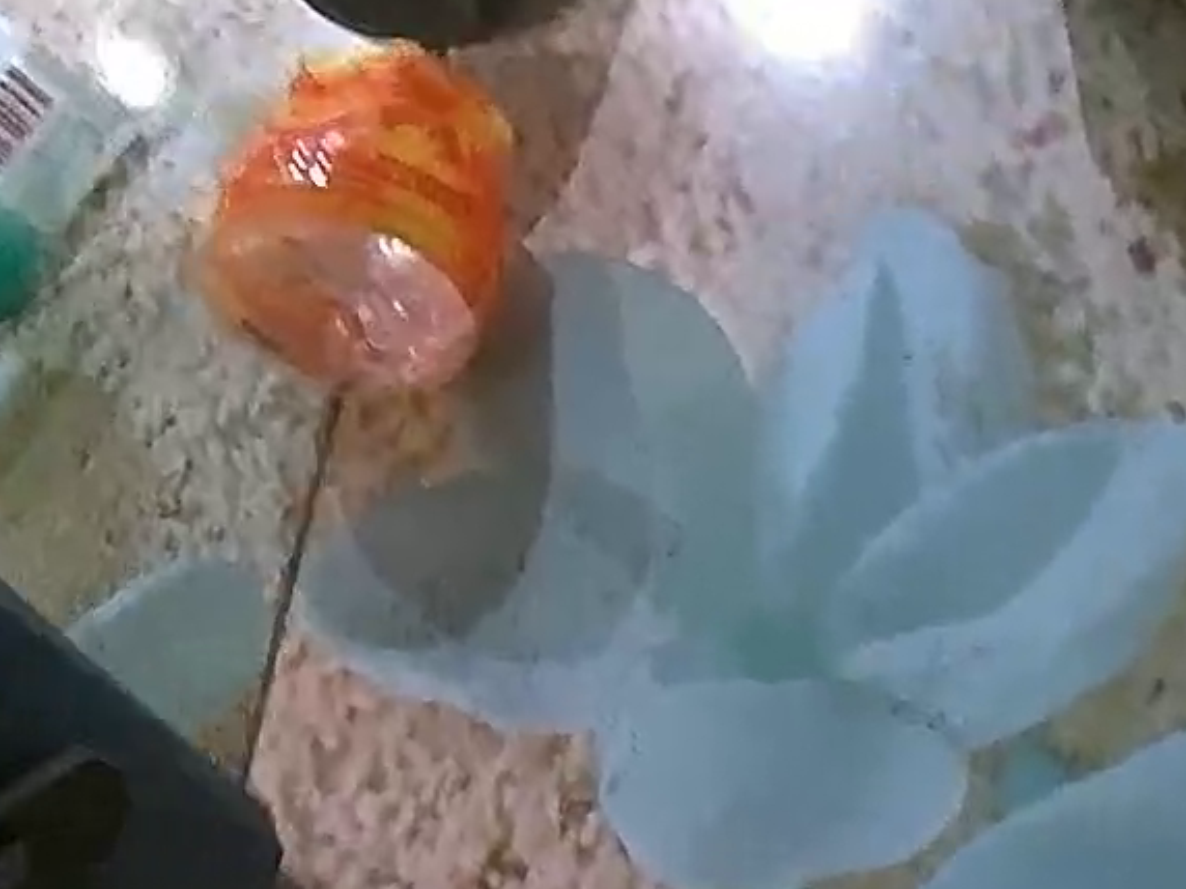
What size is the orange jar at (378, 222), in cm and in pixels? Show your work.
True span ~ 7.5 cm
Opposite edges: (280, 359), (478, 85)
Span in pixels = sqrt((478 - 280)**2 + (359 - 85)**2) = 338 px
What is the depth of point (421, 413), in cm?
29.1
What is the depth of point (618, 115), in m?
0.298
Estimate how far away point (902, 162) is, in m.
0.272
